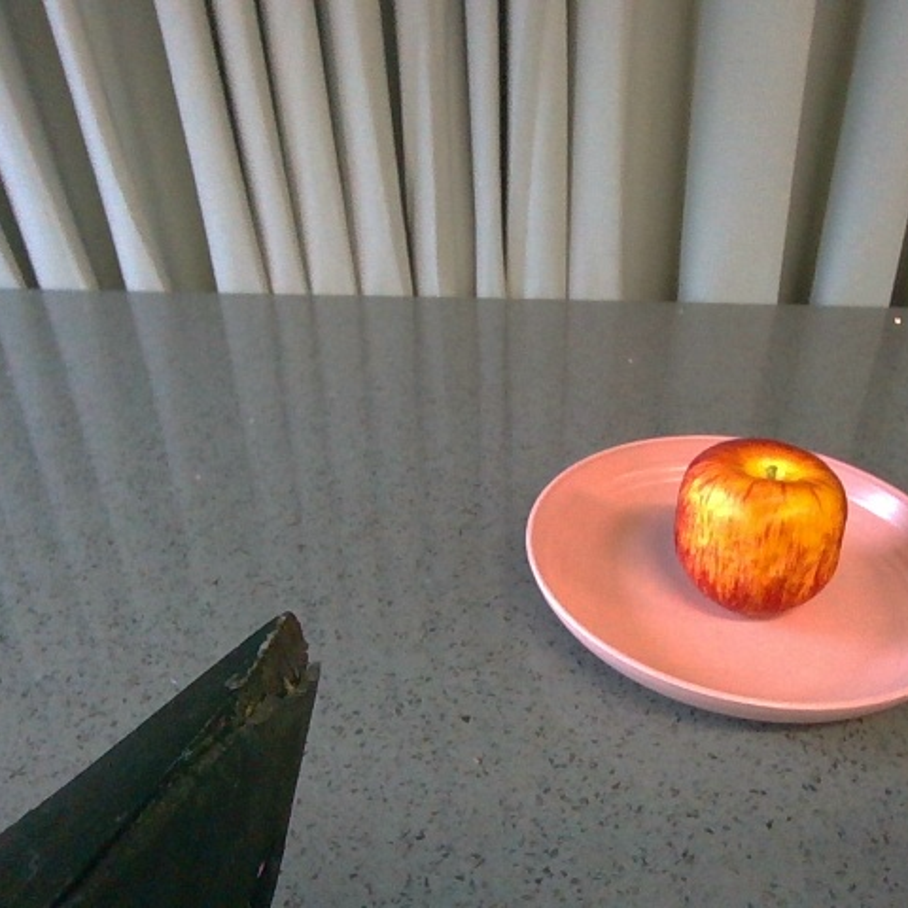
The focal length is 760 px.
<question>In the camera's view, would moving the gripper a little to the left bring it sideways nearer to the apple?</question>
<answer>no</answer>
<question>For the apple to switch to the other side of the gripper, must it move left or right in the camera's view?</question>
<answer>left</answer>
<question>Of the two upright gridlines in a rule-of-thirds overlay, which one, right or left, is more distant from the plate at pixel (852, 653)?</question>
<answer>left</answer>
